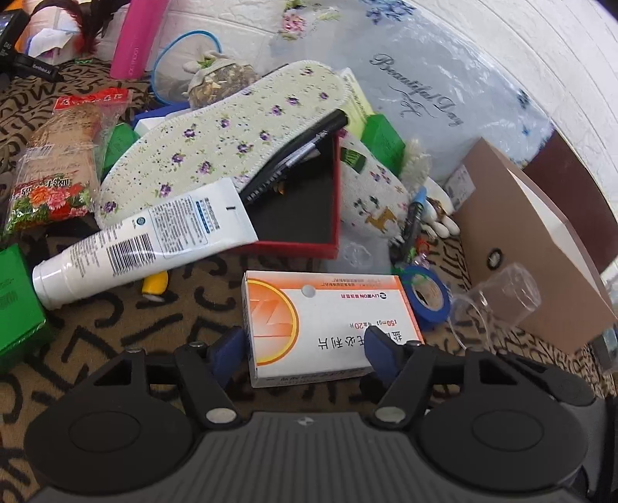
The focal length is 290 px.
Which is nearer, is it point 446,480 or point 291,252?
point 446,480

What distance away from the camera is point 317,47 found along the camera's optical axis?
0.335 m

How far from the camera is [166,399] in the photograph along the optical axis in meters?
0.117

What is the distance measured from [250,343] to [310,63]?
221 mm

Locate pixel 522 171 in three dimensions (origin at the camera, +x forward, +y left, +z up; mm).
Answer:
(384, -387, 162)

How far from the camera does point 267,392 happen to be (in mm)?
144

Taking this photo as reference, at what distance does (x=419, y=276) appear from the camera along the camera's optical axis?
23.5 centimetres

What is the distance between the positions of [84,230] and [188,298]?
8.9 cm

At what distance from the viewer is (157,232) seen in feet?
0.458

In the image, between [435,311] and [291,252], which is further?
[435,311]

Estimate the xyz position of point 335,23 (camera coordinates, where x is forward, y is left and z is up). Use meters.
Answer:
(0.302, -0.044, 0.339)

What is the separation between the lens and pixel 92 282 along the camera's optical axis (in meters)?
0.117

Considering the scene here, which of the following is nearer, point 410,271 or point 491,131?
point 410,271

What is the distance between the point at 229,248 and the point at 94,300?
89 millimetres

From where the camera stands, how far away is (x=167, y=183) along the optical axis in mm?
160

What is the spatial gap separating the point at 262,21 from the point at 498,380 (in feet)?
1.614

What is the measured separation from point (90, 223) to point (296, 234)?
0.468ft

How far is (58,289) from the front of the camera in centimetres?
10.7

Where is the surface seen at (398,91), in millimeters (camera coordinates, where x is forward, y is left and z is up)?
(360, -141, 257)

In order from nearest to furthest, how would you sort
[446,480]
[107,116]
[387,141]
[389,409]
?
[446,480] → [389,409] → [107,116] → [387,141]

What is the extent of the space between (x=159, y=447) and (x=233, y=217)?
13.6 centimetres

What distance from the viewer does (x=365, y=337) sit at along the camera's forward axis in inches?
5.32

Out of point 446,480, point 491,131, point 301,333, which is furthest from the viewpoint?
point 491,131
